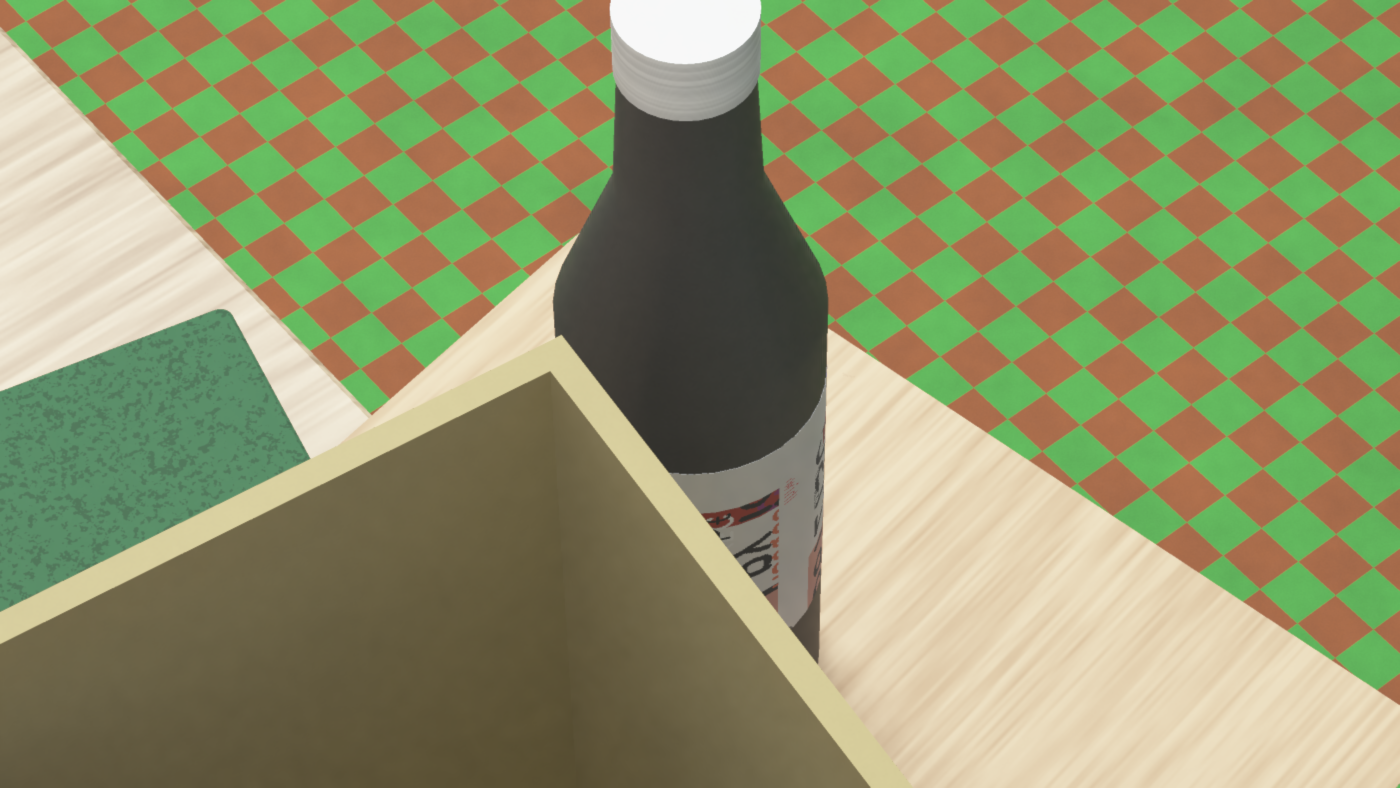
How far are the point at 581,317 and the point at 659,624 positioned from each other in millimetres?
71

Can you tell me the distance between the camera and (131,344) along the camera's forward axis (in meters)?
0.980

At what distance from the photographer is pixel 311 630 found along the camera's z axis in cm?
82.7

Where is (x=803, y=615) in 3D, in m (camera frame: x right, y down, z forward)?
(0.024, 0.052, 0.929)

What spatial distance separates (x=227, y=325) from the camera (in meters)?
0.983

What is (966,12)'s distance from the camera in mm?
2076

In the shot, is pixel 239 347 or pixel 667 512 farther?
pixel 239 347

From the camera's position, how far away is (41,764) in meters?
0.806

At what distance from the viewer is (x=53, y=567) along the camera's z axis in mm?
939

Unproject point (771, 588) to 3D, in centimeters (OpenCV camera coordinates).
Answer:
(1.6, 4.4, 90.5)

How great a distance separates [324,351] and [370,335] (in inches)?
0.95

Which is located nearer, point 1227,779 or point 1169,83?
point 1227,779

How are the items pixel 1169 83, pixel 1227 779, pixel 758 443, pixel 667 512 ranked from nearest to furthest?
pixel 667 512, pixel 758 443, pixel 1227 779, pixel 1169 83

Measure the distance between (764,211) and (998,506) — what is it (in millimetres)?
191

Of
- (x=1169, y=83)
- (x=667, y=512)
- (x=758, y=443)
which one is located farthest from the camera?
(x=1169, y=83)

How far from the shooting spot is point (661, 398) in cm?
84.1

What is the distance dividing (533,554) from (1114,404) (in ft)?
3.580

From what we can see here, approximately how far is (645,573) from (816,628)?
0.142 meters

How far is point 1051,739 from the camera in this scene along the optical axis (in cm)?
95.4

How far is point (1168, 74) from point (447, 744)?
1221 millimetres

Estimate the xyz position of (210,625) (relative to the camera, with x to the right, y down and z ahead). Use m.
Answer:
(-0.100, 0.047, 0.805)

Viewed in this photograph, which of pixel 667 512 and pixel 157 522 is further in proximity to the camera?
pixel 157 522

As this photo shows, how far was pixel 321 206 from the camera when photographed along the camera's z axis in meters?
1.999
